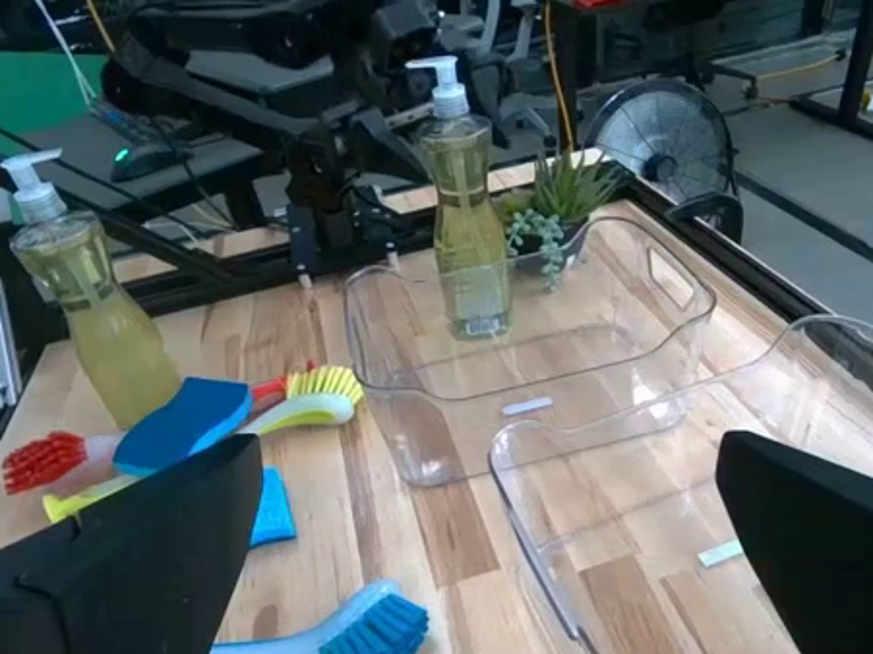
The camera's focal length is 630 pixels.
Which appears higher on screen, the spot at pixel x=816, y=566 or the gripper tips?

The gripper tips.

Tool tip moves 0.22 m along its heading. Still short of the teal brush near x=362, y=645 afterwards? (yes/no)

No.

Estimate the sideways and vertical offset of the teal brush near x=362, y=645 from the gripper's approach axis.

2.2 in to the left, then 8.6 in down.

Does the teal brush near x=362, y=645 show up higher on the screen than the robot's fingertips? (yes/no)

No.

